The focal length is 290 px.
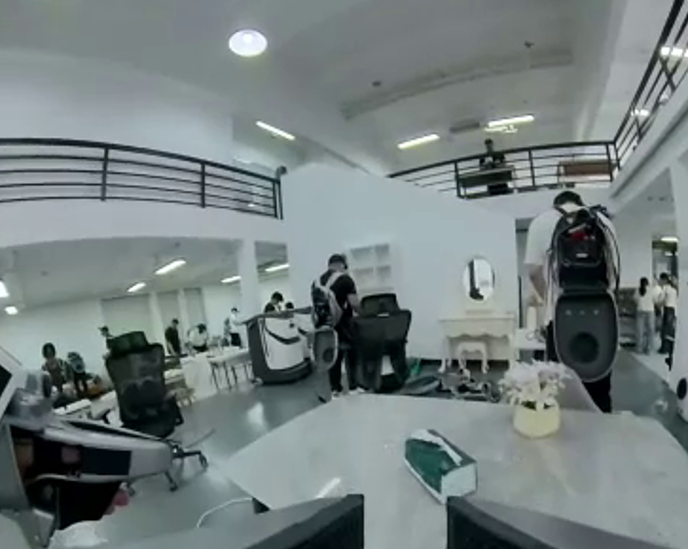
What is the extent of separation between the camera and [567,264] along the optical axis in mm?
1184

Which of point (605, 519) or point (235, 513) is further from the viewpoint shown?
point (235, 513)

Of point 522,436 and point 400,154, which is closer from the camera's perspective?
point 522,436

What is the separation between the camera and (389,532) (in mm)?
348

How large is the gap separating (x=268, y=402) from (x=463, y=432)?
3301 mm

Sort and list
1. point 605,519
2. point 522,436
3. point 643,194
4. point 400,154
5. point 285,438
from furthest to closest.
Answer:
point 400,154 → point 643,194 → point 285,438 → point 522,436 → point 605,519

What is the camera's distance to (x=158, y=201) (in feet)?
13.117

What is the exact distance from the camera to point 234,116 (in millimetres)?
5796

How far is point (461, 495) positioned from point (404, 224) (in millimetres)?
4054

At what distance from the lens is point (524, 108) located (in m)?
6.369

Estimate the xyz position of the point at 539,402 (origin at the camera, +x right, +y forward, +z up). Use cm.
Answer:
(45.2, 51.5, -28.0)

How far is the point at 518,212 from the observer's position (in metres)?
4.402

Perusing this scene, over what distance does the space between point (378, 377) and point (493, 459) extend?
1770 millimetres

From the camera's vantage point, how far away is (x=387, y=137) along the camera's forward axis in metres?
8.321

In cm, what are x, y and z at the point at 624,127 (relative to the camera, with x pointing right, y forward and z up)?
(439.0, 342.6, 289.5)

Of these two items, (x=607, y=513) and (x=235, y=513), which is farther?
(x=235, y=513)

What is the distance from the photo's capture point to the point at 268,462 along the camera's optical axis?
662 mm

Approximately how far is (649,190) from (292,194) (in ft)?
18.185

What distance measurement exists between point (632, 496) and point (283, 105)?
7.420 meters

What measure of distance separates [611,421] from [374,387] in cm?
185.8

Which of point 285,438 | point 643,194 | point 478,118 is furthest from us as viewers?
point 478,118

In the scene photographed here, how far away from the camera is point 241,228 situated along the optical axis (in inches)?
190.80

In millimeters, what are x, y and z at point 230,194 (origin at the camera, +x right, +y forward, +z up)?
(-2001, 5215, 1459)
